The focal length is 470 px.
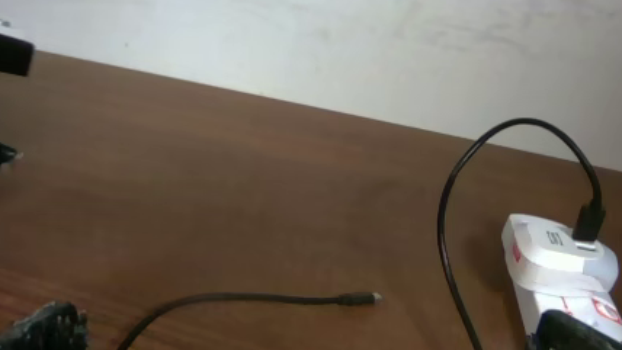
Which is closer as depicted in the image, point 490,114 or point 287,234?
point 287,234

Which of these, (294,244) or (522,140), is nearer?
(294,244)

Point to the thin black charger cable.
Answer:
[284,299]

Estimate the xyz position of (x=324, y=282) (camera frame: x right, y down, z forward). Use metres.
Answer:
(0.010, 0.080, 0.354)

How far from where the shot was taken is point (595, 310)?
329 mm

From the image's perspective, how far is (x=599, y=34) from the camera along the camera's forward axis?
0.53 m

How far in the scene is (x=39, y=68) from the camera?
0.61 meters

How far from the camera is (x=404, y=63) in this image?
1.911 ft

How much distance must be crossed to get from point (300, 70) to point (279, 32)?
0.178 ft

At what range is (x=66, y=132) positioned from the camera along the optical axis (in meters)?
0.48

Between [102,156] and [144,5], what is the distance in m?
0.25

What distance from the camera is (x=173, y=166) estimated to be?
0.46 meters

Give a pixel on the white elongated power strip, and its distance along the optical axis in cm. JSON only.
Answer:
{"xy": [560, 267], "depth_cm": 33.1}

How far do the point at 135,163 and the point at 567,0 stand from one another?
0.50 meters

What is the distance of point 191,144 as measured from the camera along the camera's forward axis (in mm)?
501

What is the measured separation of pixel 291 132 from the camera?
22.00 inches

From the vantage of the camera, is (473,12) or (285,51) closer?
(473,12)

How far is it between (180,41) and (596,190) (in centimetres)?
50.9

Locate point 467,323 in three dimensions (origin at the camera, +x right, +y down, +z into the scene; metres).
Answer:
(0.110, 0.105, 0.336)
